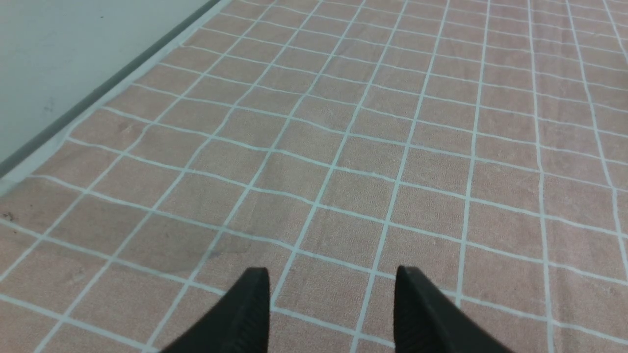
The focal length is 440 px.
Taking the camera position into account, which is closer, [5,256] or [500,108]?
[5,256]

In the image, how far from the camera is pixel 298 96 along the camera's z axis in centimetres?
36.5

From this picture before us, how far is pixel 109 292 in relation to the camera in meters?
0.227

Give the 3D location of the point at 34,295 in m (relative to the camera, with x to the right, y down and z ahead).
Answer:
(-0.142, 0.057, 0.223)

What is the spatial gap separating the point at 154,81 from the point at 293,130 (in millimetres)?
131

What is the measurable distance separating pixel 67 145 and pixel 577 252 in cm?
33.5

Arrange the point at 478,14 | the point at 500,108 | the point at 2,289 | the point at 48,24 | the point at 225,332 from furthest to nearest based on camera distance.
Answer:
the point at 478,14
the point at 500,108
the point at 48,24
the point at 2,289
the point at 225,332

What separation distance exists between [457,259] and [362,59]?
0.750 feet

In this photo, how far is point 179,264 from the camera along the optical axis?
9.50 inches

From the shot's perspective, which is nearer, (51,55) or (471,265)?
(471,265)

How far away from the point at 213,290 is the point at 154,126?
0.150 meters

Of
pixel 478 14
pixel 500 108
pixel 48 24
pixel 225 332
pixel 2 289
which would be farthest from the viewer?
pixel 478 14

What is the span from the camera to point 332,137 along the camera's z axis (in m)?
0.328

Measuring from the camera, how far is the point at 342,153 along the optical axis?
315mm

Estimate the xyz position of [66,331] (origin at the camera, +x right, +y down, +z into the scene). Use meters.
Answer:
(-0.119, 0.071, 0.211)

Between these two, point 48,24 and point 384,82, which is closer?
point 48,24

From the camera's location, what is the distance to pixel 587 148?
33.6cm

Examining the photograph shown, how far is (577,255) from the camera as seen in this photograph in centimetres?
26.1

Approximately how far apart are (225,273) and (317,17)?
0.328 m

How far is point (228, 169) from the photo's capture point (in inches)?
11.72

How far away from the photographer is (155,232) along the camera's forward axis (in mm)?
256

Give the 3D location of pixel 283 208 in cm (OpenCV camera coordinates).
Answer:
(-2.1, 1.6, 27.5)

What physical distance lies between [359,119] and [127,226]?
0.602ft
